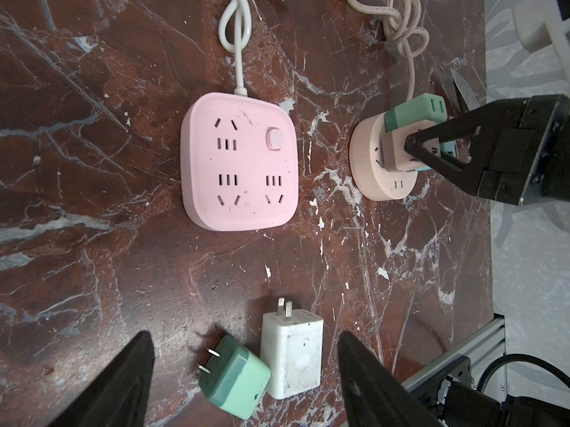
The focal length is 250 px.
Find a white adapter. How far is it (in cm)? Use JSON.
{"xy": [292, 328], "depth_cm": 21.3}
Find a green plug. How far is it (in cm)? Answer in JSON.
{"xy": [233, 378], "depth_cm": 18.9}
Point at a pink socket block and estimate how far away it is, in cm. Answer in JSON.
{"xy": [238, 134], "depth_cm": 19.0}
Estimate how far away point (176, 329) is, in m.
0.19
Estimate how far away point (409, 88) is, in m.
0.34
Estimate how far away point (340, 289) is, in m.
0.29
